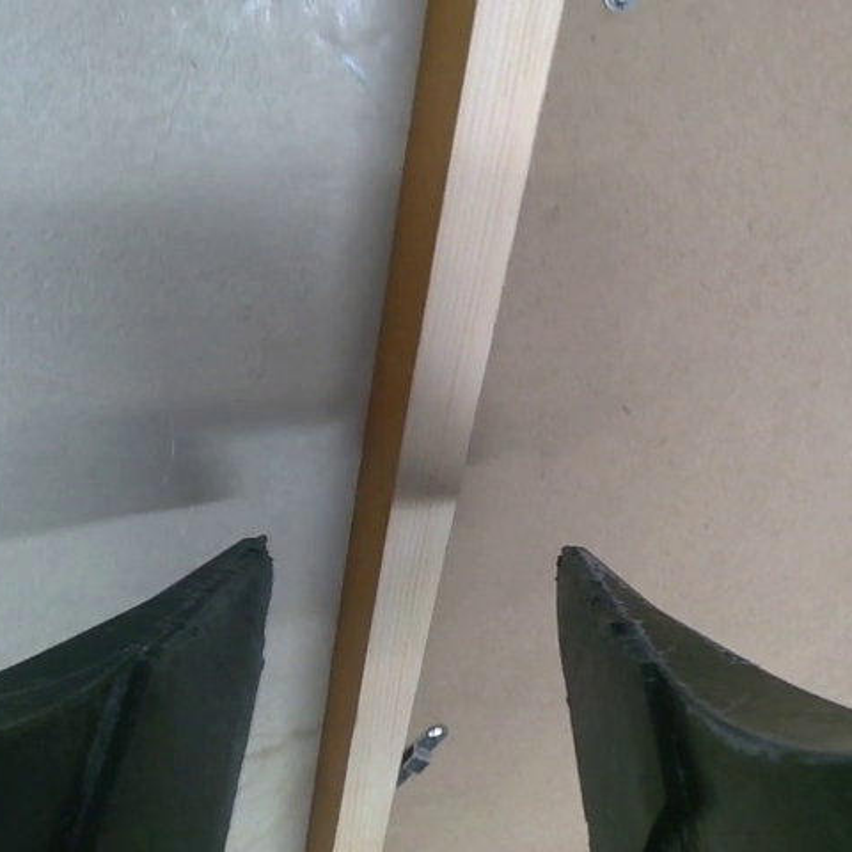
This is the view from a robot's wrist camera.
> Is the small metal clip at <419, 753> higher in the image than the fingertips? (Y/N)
N
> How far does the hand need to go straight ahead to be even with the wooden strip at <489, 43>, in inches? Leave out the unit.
2.1
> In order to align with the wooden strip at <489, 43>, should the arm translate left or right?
right
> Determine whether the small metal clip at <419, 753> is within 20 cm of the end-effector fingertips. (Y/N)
Y
